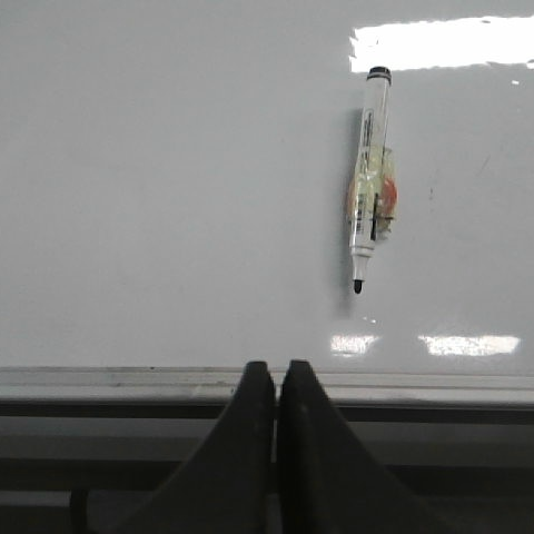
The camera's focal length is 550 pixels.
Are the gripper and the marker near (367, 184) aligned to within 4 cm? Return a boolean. False
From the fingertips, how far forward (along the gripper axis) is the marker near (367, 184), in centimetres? Approximately 21.7 cm.
